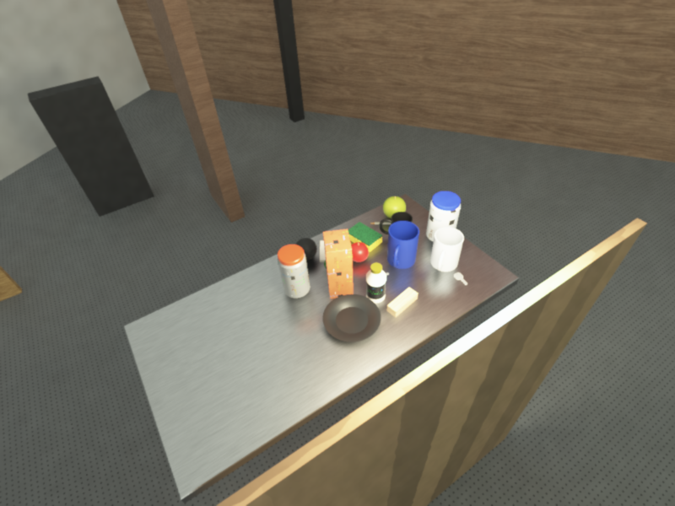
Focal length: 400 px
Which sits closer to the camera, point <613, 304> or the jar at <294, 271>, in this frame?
jar at <294, 271>
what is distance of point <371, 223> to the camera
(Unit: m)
1.345
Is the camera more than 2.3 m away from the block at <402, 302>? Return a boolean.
false
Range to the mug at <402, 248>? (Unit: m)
1.139
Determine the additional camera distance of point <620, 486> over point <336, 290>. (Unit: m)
0.375
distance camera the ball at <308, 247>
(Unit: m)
1.195
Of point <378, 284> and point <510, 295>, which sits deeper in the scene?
point <510, 295>
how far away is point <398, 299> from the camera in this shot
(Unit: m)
1.085
